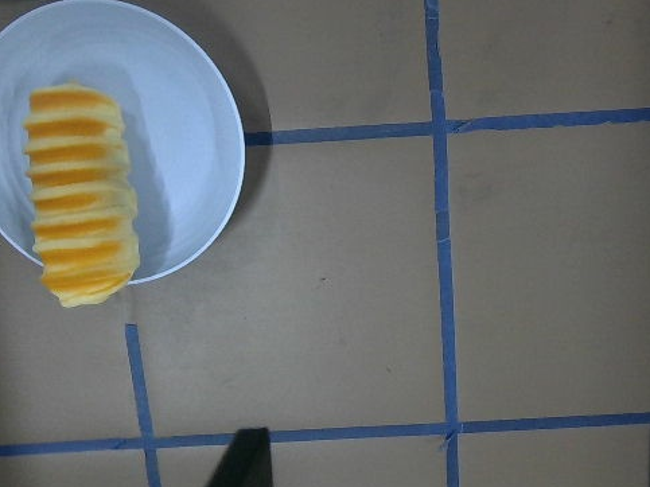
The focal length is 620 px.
How far off is the bread from whoever took this picture in cm?
42 centimetres
Looking at this picture, how long is the bread in cm?
15 centimetres
